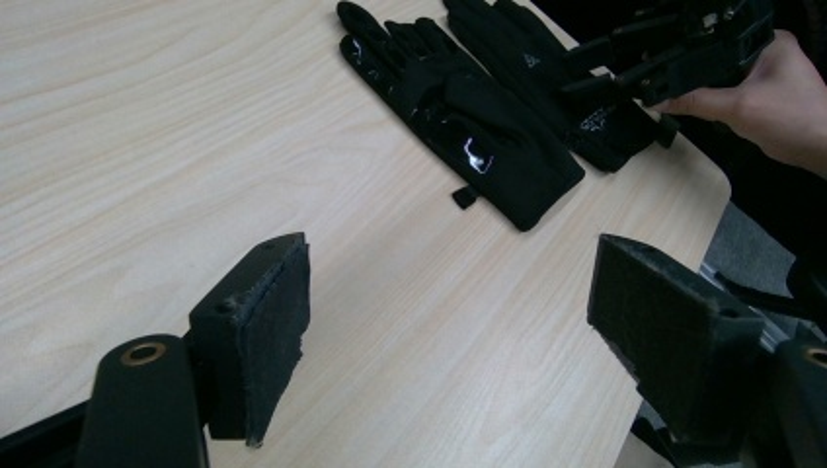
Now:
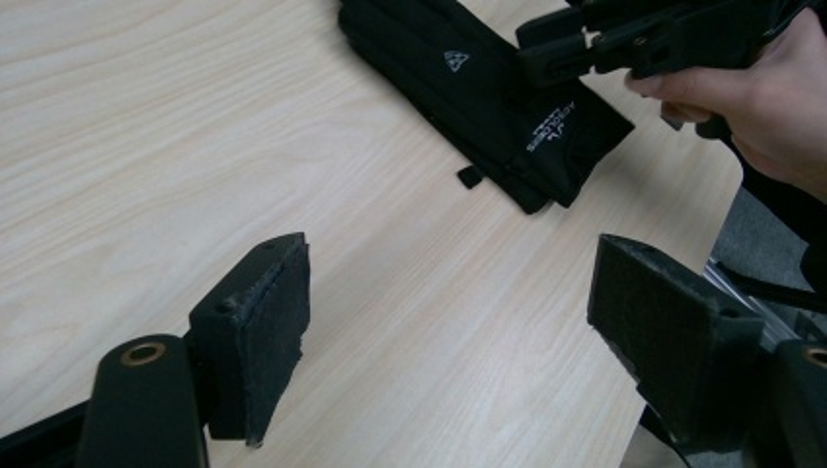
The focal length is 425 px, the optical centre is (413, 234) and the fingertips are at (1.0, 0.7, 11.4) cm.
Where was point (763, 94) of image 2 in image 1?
[747, 105]
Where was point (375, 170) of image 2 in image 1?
[373, 193]
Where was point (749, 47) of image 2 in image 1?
[730, 73]
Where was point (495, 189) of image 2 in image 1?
[489, 209]
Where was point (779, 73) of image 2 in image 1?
[760, 88]
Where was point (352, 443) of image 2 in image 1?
[350, 457]
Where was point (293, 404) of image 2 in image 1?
[294, 419]
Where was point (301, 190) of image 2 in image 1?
[302, 213]
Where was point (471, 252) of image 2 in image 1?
[465, 270]
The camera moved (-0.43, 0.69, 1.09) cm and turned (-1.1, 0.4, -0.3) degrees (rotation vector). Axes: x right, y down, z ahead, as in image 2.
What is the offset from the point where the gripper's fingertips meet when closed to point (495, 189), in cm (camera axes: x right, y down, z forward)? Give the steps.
Same point in image 1: (489, 209)
Lens distortion: small
Corrected for the turn = (489, 209) rotated by (1.1, -0.4, 0.3) degrees = (486, 201)
Shift in y = 201 − 189 = 12 px
Pixels from centre = 201 − 234 = -33 px
Depth = (focal length × move down − pixels from centre × move ahead) / shift = (425 × 0.69 − (-33) × 1.09) / 12 = (293.25 − (-35.97)) / 12 = 329.22 / 12 = 27.4 cm
Right of the camera = (x − centre x) × depth / focal length = (495 − 413) × 27.4 / 425 = 5.3 cm
Down from the camera = (y − centre y) × depth / focal length = (189 − 234) × 27.4 / 425 = -2.9 cm
From the fingertips = (right, down, depth) − fingertips = (5.3, -2.9, 27.4) − (1.0, 0.7, 11.4) = (4.3, -3.6, 16.0) cm
Between the fingers? no
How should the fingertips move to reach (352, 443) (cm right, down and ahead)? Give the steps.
Same point in image 1: (350, 457)
Lens distortion: small
Corrected for the turn = (350, 457) rotated by (1.1, -0.4, 0.3) degrees = (346, 447)
Shift in x = 346 − 352 = -6 px, too small to triangulate
Depth by eye ≈ 19.0 cm
Right of the camera = (x − centre x) × depth / focal length = (352 − 413) × 19.0 / 425 = -2.7 cm
Down from the camera = (y − centre y) × depth / focal length = (443 − 234) × 19.0 / 425 = 9.3 cm
From the fingertips = (right, down, depth) − fingertips = (-2.7, 9.3, 19.0) − (1.0, 0.7, 11.4) = (-3.7, 8.6, 7.6) cm
Between the fingers? no
